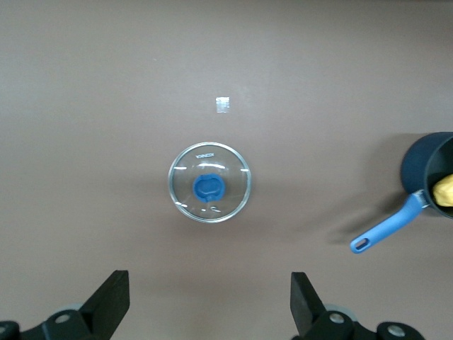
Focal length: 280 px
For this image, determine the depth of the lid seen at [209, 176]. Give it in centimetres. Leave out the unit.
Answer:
52.4
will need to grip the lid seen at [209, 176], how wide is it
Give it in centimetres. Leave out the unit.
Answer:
17.2
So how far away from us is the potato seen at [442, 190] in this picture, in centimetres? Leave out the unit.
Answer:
51.0
